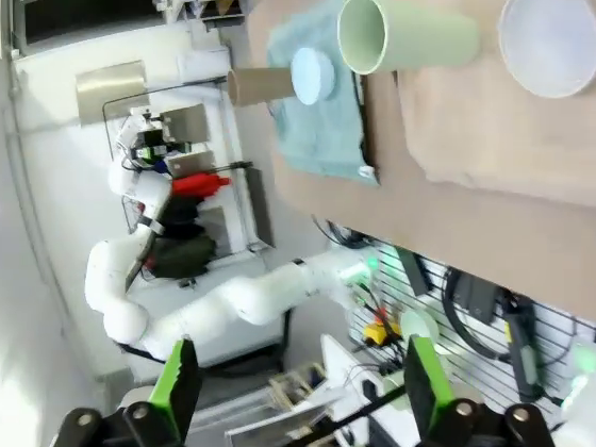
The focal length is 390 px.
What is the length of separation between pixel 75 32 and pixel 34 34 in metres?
0.534

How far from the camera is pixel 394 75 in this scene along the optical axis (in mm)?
520

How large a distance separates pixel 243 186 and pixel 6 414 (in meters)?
3.657

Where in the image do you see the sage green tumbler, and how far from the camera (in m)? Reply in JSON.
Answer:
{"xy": [409, 34], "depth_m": 0.336}

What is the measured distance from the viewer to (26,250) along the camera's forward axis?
362.6 centimetres

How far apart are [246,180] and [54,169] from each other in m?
2.371

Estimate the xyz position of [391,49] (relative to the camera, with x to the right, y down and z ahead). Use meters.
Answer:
(0.088, -0.166, 0.336)

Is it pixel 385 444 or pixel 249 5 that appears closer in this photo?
pixel 385 444

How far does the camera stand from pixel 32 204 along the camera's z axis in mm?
3854

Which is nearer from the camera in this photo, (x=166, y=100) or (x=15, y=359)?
(x=15, y=359)

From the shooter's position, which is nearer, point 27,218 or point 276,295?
point 276,295

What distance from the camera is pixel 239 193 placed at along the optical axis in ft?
15.360

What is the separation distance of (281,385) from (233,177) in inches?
97.59

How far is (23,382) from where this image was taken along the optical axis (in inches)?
115.89

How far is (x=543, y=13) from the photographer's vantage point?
29.8 cm

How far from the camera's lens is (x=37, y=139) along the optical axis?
377.1 centimetres

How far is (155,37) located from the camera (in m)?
3.955

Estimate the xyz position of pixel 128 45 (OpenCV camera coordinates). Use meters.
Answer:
(-1.953, -2.086, 3.868)
